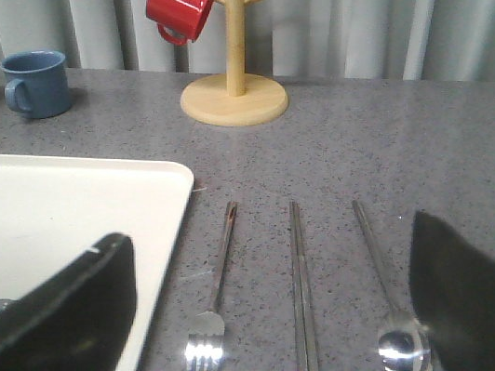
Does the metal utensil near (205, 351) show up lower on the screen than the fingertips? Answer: Yes.
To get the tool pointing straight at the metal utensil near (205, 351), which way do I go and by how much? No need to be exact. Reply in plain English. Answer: In its own frame, the gripper should go toward the metal utensil near (205, 351) by 5 cm left and 17 cm down.
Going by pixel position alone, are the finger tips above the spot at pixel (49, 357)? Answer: Yes.
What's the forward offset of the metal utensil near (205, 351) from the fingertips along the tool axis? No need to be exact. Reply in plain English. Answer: Ignoring sideways offset, the metal utensil near (205, 351) is ahead of the fingertips along the approach axis by 14 cm.
